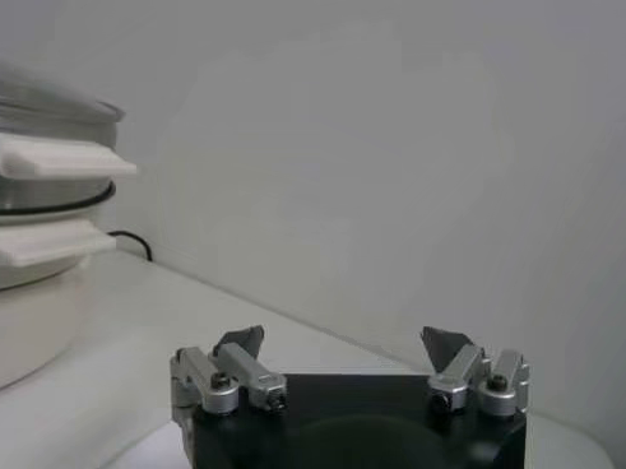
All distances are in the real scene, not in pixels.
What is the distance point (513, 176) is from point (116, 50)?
22.45 inches

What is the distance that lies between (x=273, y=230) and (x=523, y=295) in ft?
1.048

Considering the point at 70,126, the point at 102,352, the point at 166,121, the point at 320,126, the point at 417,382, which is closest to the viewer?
the point at 417,382

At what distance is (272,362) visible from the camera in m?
0.461

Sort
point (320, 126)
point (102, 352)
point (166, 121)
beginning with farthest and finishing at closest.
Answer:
point (166, 121)
point (320, 126)
point (102, 352)

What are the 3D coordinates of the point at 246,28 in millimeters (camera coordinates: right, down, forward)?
(-86, -266, 542)

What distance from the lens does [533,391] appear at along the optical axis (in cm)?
48.3

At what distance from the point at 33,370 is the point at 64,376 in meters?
0.028

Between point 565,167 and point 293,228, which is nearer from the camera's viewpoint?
point 565,167

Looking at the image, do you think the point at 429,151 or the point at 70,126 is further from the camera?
the point at 429,151

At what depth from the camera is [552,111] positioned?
1.416 ft

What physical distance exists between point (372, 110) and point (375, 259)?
7.17 inches

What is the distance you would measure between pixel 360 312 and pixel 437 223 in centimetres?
15.3

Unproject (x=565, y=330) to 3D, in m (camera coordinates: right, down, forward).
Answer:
(0.285, 0.109, 0.460)

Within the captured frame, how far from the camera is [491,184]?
46.4 centimetres

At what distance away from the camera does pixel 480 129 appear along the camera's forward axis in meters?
0.459

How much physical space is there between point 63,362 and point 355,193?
0.354m

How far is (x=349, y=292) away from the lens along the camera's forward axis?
0.545m

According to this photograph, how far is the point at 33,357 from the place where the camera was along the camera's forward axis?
0.328m

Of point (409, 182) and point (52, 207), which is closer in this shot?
point (52, 207)

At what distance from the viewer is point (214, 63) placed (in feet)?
1.850

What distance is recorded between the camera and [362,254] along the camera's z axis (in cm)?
53.1

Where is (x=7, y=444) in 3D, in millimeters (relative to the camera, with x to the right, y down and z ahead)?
(-207, 142, 286)
